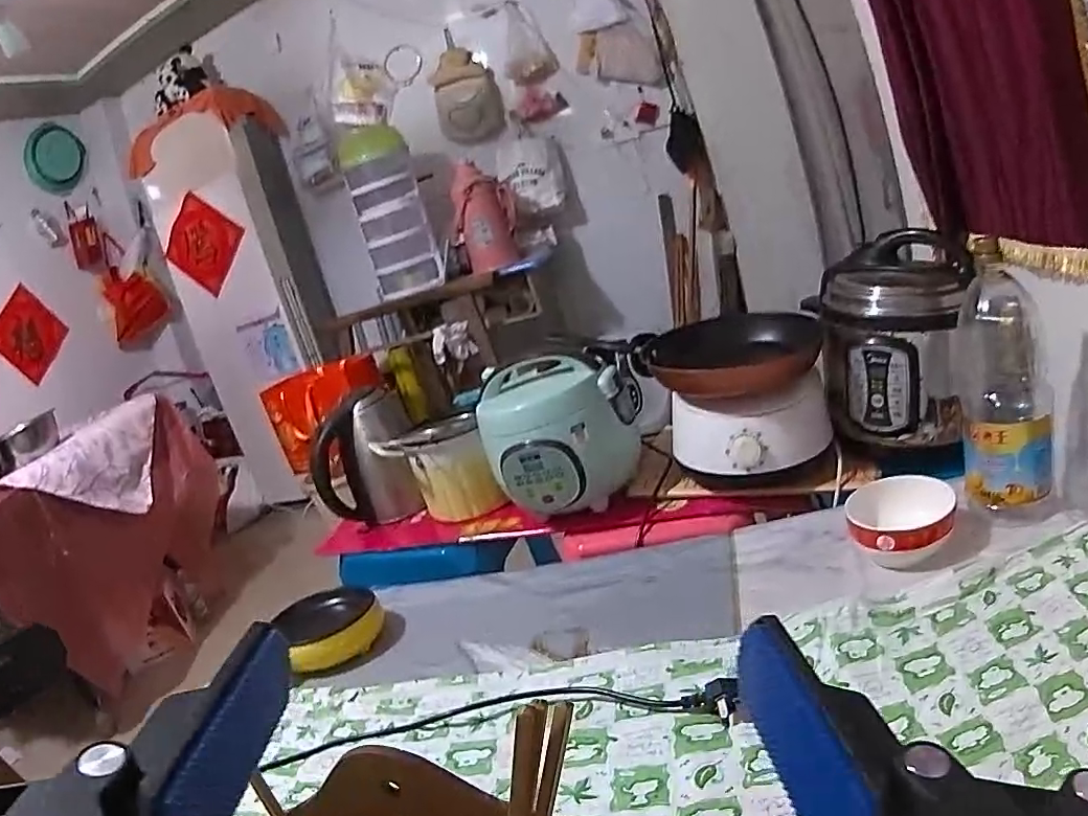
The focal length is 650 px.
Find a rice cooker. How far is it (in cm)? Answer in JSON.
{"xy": [557, 439], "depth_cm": 82.8}
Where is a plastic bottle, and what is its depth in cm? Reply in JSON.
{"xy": [998, 335], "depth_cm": 51.0}
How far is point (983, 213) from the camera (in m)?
0.664
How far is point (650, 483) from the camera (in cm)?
90.9
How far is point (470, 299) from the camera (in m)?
2.056
